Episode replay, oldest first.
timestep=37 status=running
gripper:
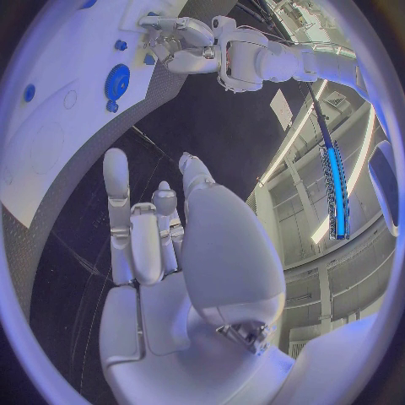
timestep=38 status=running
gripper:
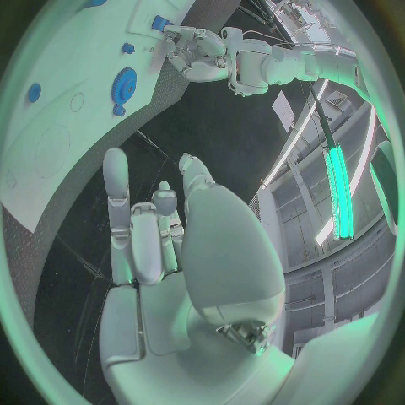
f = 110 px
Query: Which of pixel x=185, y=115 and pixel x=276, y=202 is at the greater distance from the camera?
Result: pixel x=276, y=202
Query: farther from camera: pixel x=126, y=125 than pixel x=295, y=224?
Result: no
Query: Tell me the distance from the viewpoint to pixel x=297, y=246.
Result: approx. 1.853 meters
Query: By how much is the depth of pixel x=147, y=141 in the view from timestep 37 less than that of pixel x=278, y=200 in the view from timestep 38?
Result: 1.861 meters
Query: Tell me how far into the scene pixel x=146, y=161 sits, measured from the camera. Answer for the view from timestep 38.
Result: approx. 0.845 meters
